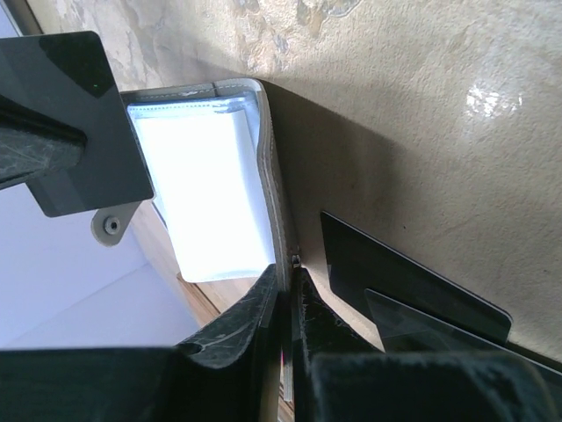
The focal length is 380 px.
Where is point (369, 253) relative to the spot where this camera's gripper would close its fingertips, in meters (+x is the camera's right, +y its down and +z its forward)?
(0.033, -0.008, 0.002)

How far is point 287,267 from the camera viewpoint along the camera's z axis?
12.5cm

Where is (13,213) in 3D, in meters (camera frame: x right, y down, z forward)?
(-0.450, 0.004, 0.667)

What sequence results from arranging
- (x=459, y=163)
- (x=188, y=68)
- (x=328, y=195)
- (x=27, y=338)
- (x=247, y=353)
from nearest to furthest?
1. (x=247, y=353)
2. (x=459, y=163)
3. (x=328, y=195)
4. (x=188, y=68)
5. (x=27, y=338)

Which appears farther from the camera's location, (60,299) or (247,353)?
(60,299)

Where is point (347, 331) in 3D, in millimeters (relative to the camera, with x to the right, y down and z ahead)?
(15, 27, 83)

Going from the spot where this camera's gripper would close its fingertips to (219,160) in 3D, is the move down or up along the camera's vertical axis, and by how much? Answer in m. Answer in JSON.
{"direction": "up", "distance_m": 0.048}

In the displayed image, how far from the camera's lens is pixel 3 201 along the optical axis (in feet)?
2.116

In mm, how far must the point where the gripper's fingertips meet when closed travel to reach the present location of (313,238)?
40

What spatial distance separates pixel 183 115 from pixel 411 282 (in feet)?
0.367

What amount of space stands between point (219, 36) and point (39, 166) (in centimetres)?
9.9

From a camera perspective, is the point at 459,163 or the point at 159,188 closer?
the point at 459,163

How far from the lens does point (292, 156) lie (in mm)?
163

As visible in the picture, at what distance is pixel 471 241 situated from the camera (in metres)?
0.107

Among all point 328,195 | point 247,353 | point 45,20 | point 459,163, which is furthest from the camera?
point 45,20

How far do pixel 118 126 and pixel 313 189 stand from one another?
92 millimetres

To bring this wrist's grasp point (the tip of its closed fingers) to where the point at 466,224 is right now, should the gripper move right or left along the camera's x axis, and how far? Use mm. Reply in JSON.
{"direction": "right", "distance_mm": 51}

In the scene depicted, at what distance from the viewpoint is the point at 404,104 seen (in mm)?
104

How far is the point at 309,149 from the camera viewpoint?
151mm

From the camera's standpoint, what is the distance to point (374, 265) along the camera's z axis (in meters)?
0.152

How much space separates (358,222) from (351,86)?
0.177 feet

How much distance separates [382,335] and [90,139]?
161mm

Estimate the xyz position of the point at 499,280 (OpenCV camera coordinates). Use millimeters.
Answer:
(64, 20, 105)

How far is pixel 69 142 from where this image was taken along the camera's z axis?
0.173 meters

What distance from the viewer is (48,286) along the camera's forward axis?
2.606 ft

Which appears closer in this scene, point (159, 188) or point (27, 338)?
point (159, 188)
